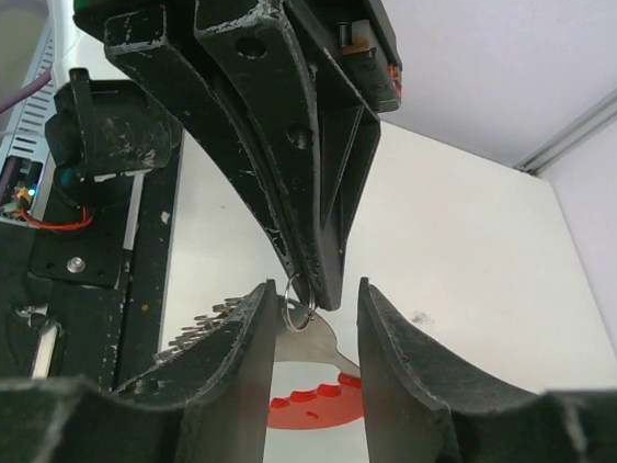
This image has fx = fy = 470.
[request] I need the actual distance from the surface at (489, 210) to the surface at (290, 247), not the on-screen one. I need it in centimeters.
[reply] I'd say 67.2 cm.
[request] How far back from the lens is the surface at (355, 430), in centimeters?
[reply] Looks like 47.1 cm.
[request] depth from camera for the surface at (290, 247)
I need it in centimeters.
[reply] Close to 16.9 cm.
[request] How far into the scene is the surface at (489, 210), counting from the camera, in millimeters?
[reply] 768 mm or so.
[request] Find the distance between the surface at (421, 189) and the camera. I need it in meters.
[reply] That's 0.710 m.
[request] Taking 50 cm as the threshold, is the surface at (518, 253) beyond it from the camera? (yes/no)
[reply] yes
